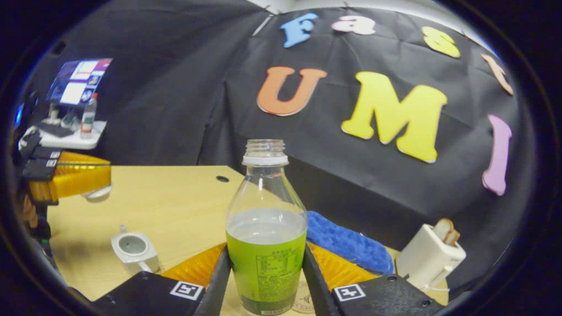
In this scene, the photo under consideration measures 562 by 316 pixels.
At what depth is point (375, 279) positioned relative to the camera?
62 mm

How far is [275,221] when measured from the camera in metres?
0.10

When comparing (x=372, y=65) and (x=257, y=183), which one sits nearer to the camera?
(x=257, y=183)

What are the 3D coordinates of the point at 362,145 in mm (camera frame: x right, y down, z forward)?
(292, -59, 606)

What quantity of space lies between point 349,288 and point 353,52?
35.13 inches

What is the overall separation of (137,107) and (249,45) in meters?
0.81

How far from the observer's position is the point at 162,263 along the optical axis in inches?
7.32

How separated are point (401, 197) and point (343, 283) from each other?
1.902 feet

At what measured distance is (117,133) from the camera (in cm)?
78.0

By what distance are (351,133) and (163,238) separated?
656 millimetres

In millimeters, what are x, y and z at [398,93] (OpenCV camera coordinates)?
(449, -295, 546)

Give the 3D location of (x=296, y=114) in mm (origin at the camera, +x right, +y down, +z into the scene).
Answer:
(62, -198, 706)

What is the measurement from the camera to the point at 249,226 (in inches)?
3.86

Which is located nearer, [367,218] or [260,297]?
[260,297]

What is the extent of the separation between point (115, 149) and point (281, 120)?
1030mm

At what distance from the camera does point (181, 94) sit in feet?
2.92

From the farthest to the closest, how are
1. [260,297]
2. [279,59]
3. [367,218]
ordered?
[279,59]
[367,218]
[260,297]

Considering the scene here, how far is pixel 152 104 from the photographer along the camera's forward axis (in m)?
0.90

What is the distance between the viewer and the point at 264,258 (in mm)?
92

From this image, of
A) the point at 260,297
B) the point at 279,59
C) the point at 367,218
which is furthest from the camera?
the point at 279,59

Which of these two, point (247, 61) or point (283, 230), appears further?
point (247, 61)

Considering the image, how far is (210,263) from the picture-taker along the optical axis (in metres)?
0.09

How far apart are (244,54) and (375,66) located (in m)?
0.66
